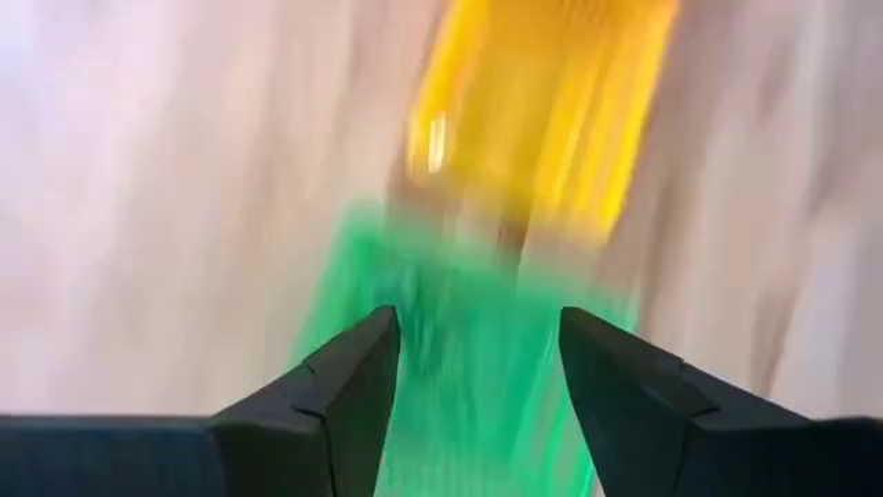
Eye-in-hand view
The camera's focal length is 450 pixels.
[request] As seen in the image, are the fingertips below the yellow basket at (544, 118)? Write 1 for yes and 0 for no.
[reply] 1
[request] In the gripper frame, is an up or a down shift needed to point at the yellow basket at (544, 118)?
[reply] up
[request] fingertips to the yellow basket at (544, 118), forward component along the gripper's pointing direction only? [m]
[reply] 0.202
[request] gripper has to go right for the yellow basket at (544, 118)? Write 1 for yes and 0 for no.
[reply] 1
